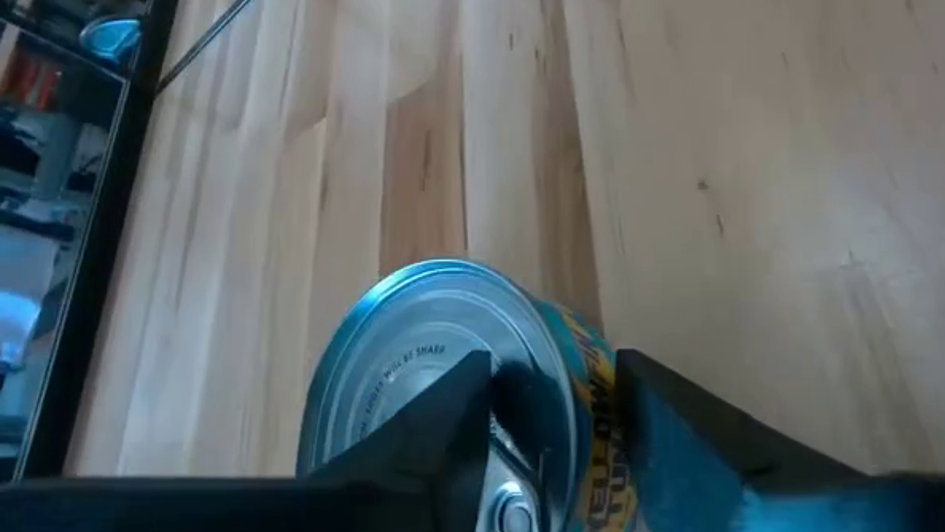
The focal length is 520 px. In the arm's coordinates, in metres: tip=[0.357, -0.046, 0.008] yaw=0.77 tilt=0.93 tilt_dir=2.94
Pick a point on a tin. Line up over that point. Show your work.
Tin: pixel (411, 343)
Where the gripper would land: (560, 376)
Offset right in the picture ≈ -0.034 m
Offset up in the picture ≈ 0.011 m
Picture right, in the arm's axes = (cos(yaw), sin(yaw)) = (cos(0.77), sin(0.77)) = (0.718, 0.696)
Picture up, in the arm's axes = (-sin(yaw), cos(yaw)) = (-0.696, 0.718)
Move = offset right * picture right + offset up * picture up = -0.034 * (0.718, 0.696) + 0.011 * (-0.696, 0.718) = (-0.032, -0.016) m
Target = tip + move = (0.357, -0.046) + (-0.032, -0.016) = (0.325, -0.062) m
Distance to move = sqrt((-0.032)^2 + (-0.016)^2) = 0.036 m
Lined up before moving (within 0.02 m)? 0.036 >= 0.02, so no
